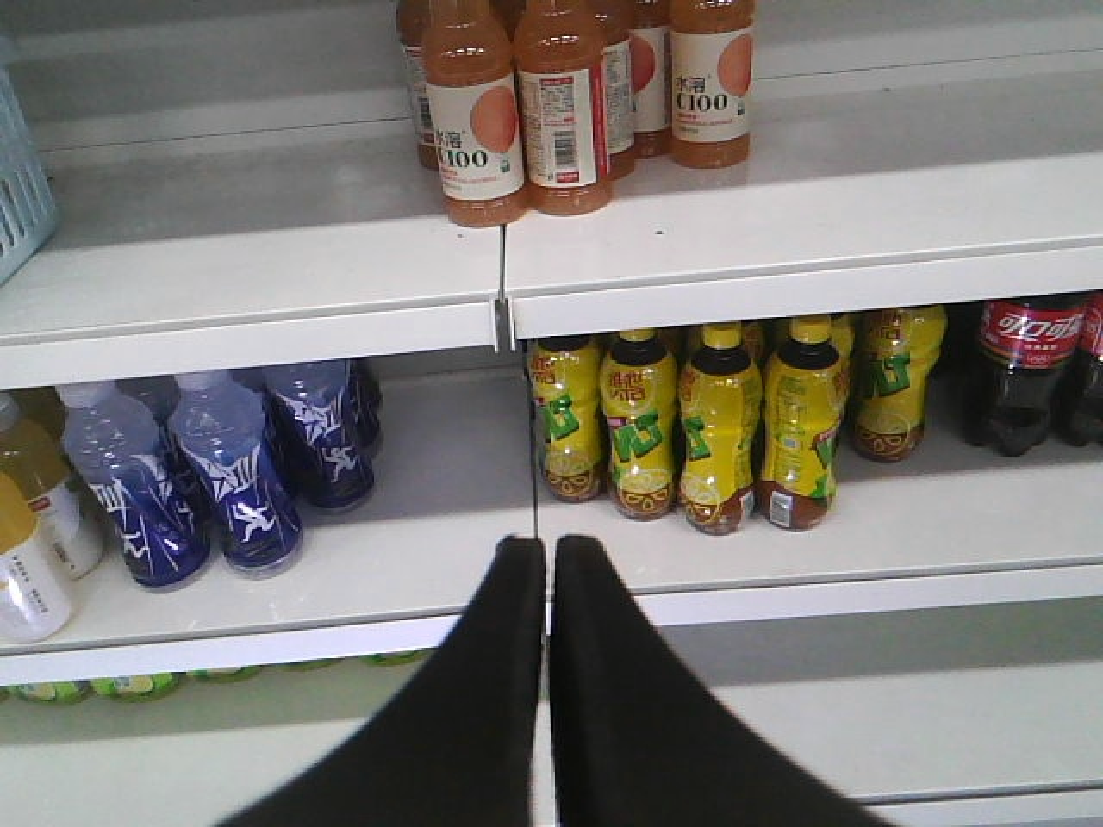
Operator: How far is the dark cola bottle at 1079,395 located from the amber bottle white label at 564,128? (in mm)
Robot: 543
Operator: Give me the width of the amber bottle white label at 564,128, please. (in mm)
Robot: 57
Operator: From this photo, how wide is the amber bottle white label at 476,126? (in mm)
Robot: 60
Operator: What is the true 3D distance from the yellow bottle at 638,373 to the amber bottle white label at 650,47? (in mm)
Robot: 260
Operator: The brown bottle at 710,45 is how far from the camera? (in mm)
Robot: 643
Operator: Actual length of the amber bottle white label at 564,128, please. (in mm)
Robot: 80
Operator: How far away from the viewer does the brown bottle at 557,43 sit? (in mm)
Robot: 581
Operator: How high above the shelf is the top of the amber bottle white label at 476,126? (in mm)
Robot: 393
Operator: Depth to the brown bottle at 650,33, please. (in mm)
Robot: 674
